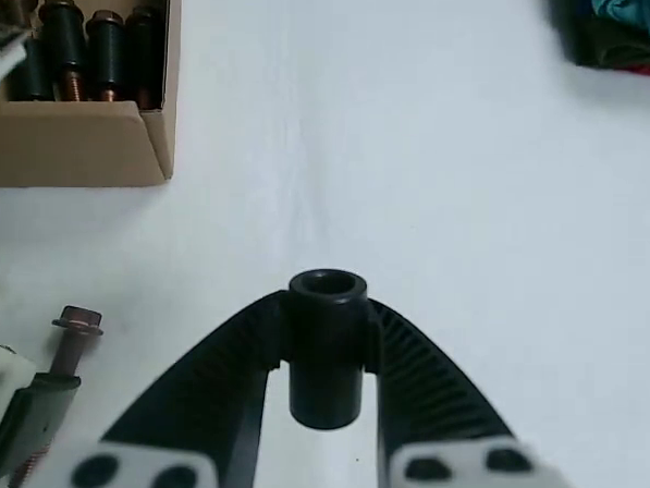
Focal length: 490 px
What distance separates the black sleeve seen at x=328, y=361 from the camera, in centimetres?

Its depth is about 12.2 centimetres.

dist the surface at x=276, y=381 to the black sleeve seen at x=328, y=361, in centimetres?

Looks like 11.2 centimetres.

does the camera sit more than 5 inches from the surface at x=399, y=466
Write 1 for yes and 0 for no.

0

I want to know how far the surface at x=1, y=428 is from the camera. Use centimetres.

I'd estimate 14.3 centimetres.

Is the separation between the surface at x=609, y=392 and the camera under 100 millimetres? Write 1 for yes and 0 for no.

0

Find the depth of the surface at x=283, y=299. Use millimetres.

126 millimetres from the camera.

